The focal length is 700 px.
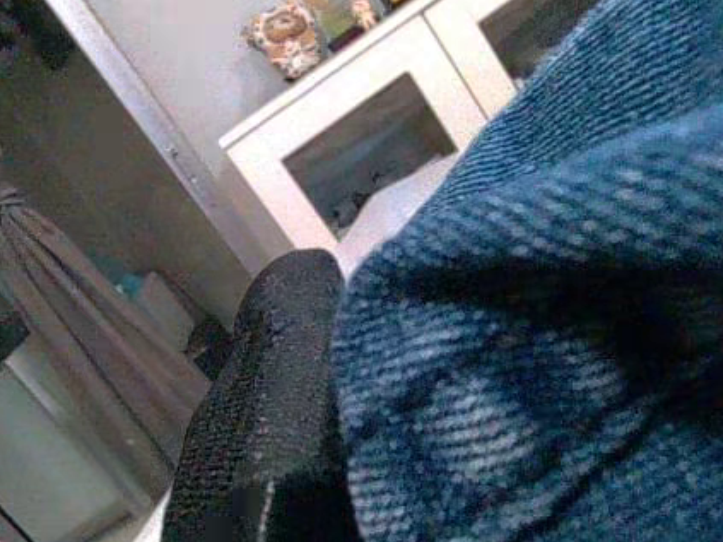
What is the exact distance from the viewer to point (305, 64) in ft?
4.20

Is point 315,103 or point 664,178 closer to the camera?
point 664,178

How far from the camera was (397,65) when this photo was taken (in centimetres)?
104.5

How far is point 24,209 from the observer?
4.129ft

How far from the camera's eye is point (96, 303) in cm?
129.0

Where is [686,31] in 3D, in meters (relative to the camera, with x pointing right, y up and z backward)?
(0.031, 0.023, -0.066)

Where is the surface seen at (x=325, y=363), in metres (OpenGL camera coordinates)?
(-0.003, -0.008, -0.064)

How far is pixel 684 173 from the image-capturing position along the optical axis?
66mm

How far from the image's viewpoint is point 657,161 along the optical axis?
0.216 ft

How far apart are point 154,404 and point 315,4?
82.9cm

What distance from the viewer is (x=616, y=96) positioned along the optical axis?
0.226ft

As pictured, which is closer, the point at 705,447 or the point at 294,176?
the point at 705,447

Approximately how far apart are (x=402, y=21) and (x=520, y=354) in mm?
1048

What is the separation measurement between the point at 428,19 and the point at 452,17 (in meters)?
0.04

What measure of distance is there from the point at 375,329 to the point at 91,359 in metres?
1.36

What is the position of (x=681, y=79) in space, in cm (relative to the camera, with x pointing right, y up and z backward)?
(3.0, 1.8, -6.6)

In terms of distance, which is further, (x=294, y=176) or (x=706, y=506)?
(x=294, y=176)

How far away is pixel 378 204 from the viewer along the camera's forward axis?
91.5 centimetres

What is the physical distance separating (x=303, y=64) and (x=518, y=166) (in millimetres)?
1273

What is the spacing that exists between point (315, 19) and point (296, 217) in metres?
0.46

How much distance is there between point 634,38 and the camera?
2.69 inches
